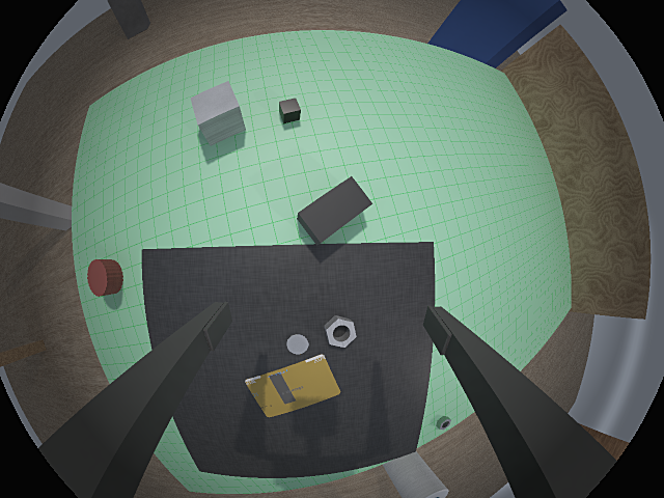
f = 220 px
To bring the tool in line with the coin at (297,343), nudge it left.
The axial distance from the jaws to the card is 5.7 cm.
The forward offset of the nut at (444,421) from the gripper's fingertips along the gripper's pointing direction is 4.8 cm.
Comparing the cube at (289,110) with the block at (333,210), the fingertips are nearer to the block.
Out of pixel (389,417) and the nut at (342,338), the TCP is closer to the nut at (342,338).
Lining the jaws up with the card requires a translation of 3.6 cm to the left and 12.8 cm down.
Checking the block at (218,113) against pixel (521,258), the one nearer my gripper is the block at (218,113).
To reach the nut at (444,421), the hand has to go right.
